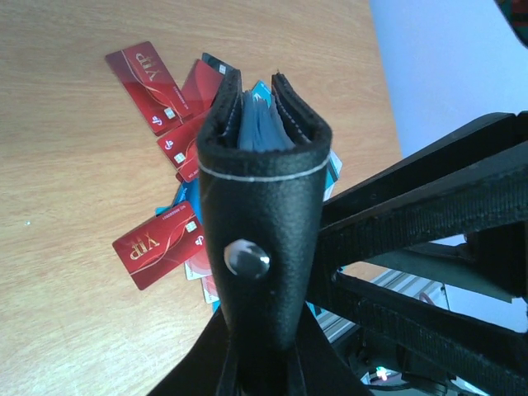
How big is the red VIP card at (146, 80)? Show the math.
Real size ≈ 9.0 cm
Edges: (126, 49), (177, 126)
Size in pixels = √((177 − 126)² + (126 − 49)²) = 92 px
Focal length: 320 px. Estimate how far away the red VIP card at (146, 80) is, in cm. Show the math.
Distance = focal length × real size / size in pixels = 320 × 9.0 / 92 = 31.3 cm
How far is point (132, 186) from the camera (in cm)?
31.2
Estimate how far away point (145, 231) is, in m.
0.312
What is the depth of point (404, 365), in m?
0.428
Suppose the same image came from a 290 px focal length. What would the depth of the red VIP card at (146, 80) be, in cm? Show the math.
Distance = focal length × real size / size in pixels = 290 × 9.0 / 92 = 28.4 cm
